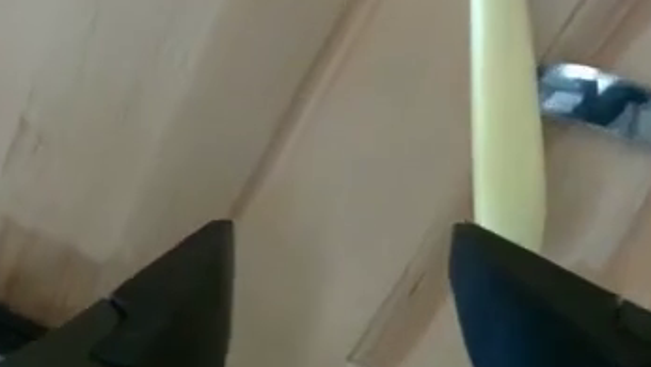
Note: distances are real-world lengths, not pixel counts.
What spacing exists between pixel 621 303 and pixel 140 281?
0.199 ft

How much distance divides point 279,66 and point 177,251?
0.10 metres

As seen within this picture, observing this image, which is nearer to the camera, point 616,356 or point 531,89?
point 616,356

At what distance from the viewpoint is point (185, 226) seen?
19.8 cm

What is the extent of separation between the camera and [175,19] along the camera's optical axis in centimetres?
17.3

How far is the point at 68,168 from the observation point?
0.631 ft

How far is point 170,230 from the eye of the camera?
19.8 cm

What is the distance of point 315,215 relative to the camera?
19.3 centimetres

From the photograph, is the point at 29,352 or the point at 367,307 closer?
the point at 29,352

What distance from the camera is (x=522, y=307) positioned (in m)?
0.08

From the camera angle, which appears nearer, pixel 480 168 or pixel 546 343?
pixel 546 343

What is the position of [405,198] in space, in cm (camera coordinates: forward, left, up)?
(18.9, -2.4, -0.4)

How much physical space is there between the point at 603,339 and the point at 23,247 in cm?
19.0

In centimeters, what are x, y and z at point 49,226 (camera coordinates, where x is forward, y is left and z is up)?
(20.1, 9.3, -1.5)

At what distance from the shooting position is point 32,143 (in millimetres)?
190

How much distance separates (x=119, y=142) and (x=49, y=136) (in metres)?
0.02

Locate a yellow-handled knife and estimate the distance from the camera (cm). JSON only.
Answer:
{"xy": [507, 79], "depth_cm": 17.2}

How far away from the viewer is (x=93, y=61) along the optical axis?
0.587ft
